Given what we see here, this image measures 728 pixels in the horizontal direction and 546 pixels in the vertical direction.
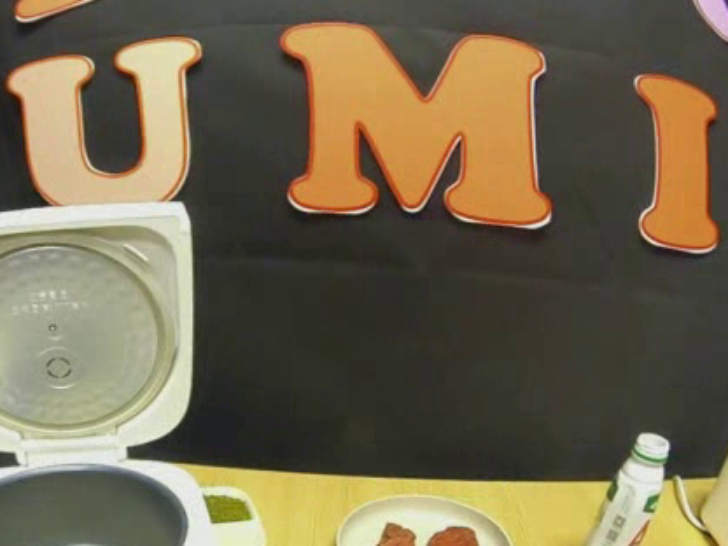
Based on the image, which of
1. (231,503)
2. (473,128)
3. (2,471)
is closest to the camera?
(2,471)

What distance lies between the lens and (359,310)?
2.488 feet

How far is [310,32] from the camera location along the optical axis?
70.4 cm

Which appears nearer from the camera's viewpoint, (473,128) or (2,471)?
(2,471)

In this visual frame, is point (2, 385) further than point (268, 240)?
No

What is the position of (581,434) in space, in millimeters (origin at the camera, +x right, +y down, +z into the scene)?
(346, 243, 775)

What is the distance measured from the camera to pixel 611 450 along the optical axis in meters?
0.774

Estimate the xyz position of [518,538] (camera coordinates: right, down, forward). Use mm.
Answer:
(214, 336, 597)

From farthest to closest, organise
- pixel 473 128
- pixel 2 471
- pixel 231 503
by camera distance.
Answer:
pixel 473 128 > pixel 231 503 > pixel 2 471

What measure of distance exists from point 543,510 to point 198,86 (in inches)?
31.01

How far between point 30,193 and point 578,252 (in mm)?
841

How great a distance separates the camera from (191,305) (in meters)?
0.439

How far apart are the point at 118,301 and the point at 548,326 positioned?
568 millimetres

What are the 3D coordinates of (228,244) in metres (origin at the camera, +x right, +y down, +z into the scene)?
(-0.184, -0.047, 0.757)

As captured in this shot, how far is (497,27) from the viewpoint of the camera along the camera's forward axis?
692 millimetres

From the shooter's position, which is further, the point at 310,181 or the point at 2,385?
the point at 310,181

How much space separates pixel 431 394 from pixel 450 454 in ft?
0.362

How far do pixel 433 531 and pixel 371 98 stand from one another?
601 millimetres

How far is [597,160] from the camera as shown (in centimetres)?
71.4

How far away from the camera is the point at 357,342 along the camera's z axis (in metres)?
0.765

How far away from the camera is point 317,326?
766 millimetres

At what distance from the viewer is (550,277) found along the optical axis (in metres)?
0.743

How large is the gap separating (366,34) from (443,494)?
691 millimetres
